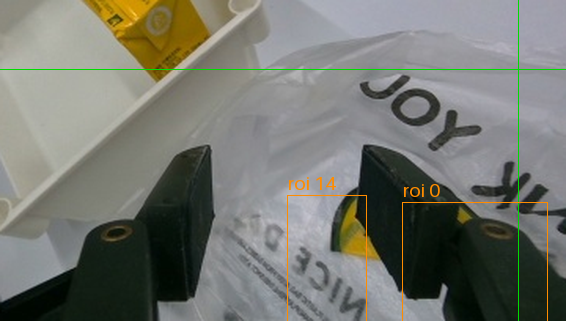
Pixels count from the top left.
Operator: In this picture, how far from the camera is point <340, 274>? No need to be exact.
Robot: 20 cm.
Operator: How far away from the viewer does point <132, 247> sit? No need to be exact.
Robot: 6 cm.
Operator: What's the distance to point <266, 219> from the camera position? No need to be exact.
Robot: 22 cm.
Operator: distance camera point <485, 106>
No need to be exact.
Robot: 21 cm.
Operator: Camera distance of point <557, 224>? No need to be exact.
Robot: 18 cm.
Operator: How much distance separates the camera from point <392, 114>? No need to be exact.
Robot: 22 cm.
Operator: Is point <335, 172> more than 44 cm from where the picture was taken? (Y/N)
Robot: N.
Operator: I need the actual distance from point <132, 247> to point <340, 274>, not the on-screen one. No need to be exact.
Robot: 16 cm.
